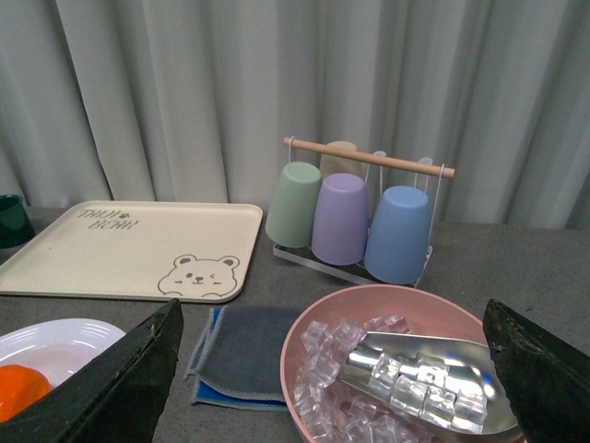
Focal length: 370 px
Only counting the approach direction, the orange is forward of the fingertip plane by 5.6 in.
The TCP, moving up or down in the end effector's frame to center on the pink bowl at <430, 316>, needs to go 7.8 in down.
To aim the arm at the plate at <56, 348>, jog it 11.1 in left and 10.2 in down.
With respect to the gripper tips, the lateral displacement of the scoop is 5.3 in right.
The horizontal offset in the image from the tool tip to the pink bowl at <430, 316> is 5.1 in right.
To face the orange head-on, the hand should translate 10.3 in left and 8.9 in down.
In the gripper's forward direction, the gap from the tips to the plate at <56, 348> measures 8.4 in.
